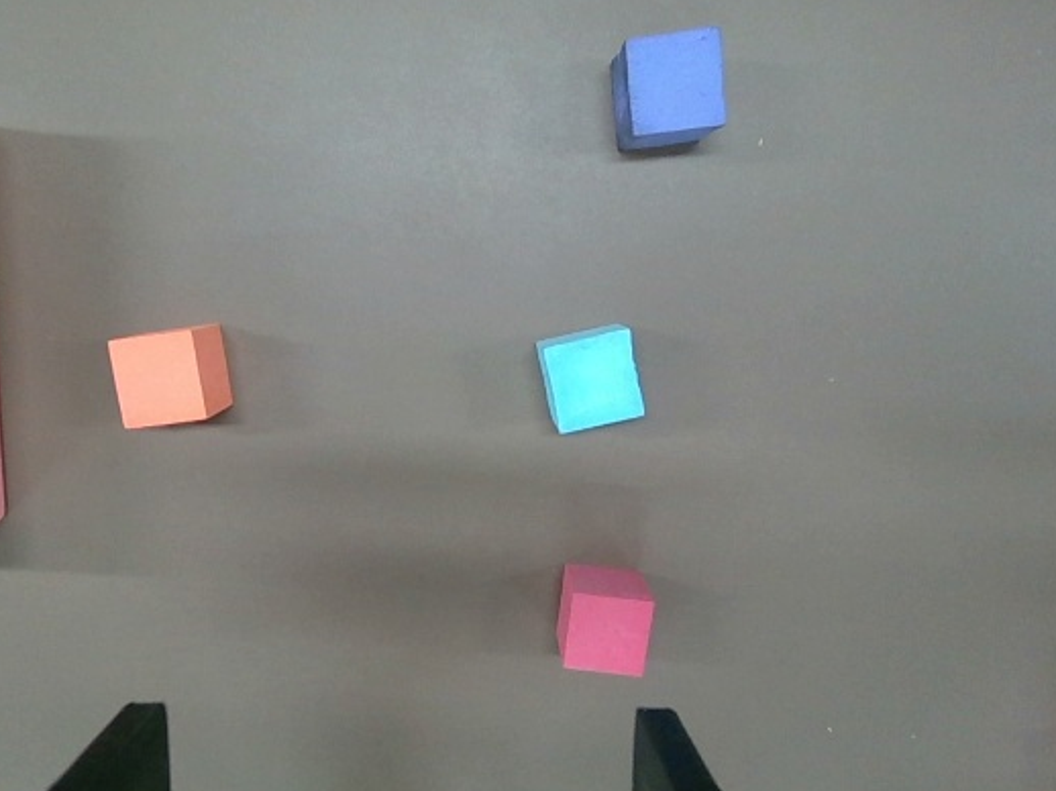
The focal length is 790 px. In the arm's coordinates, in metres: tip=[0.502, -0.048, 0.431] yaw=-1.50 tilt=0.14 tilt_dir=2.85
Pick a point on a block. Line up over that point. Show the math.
Block: at (667, 76)
Where the gripper would land: (471, 381)
Gap right in the image ≈ 0.125 m
Gap up in the image ≈ 0.199 m
Image right, in the arm's axes = (cos(yaw), sin(yaw)) = (cos(-1.50), sin(-1.50)) = (0.071, -0.997)
Image up, in the arm's axes = (-sin(yaw), cos(yaw)) = (0.997, 0.071)
Move = gap right × image right + gap up × image up = 0.125 × (0.071, -0.997) + 0.199 × (0.997, 0.071) = (0.207, -0.110) m
Goal = tip + move = (0.502, -0.048) + (0.207, -0.110) = (0.709, -0.158) m
Distance to move = √(0.207² + (-0.110)²) = 0.234 m
Already lined up (within 0.02 m)? 0.234 ≥ 0.02, so no
